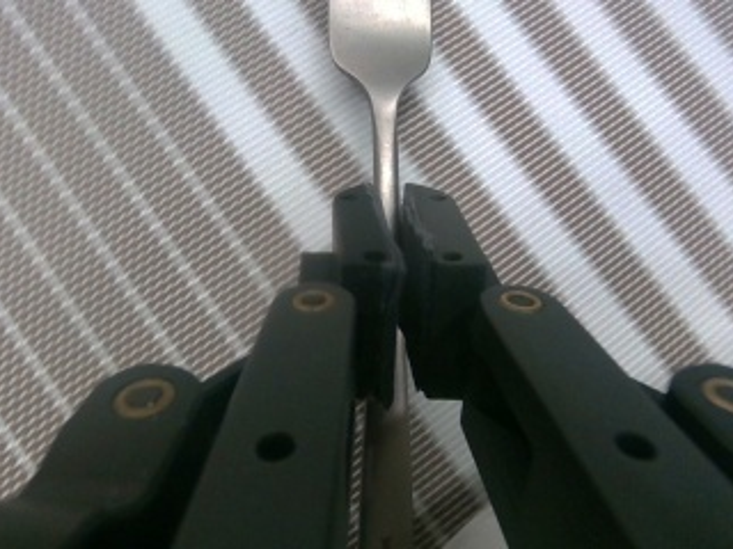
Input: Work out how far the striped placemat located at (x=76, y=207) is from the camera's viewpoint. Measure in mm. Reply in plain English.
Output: Approximately 109 millimetres.
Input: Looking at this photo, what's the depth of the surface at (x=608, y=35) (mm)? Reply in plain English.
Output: About 130 millimetres from the camera.
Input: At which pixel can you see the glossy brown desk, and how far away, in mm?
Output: I don't see any glossy brown desk in this image.
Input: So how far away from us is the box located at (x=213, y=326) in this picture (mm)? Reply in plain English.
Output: The camera can't see the box from here.
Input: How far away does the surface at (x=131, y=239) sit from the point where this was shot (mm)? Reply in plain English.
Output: Roughly 110 millimetres from the viewpoint.
